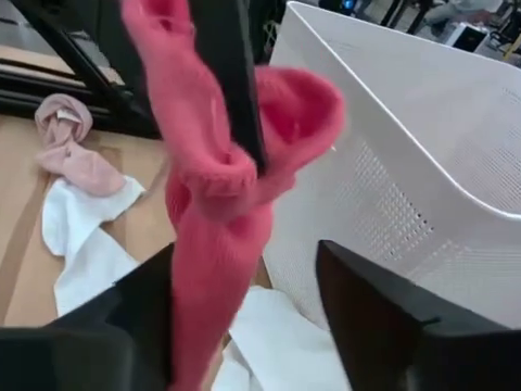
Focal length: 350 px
<question>What vertical jog, in the end effector's frame, puts the fingertips in line with the white garment at [99, 262]? (Unit: centimeters) Round it. Reply in plain English.</question>
<answer>In tool coordinates, the vertical delta from the gripper's pointing axis to the white garment at [99, 262] is 11 cm down.</answer>
<question>How far do I need to slide sideways to line up with the pink cloth at [67, 161]? (Unit: centimeters) Round it. Reply in plain English.</question>
<answer>In the left-right direction, the pink cloth at [67, 161] is displaced from the claw by 17 cm to the left.</answer>
<question>How far should the hand move laterally to line up with the white garment at [99, 262]? (Unit: centimeters) Round it. Reply in plain English.</question>
<answer>The lateral move that lines the hand up with the white garment at [99, 262] is 12 cm to the left.</answer>
<question>Determine if the end effector, advanced 7.5 cm along its pointing direction, would still be short of the white garment at [99, 262]. Write 1 for yes and 0 for no.</question>
<answer>1</answer>
<question>Would the pink cloth at [67, 161] remain out ahead of the end effector after it moves 52 cm forward? Write 1 for yes and 0 for no.</question>
<answer>0</answer>
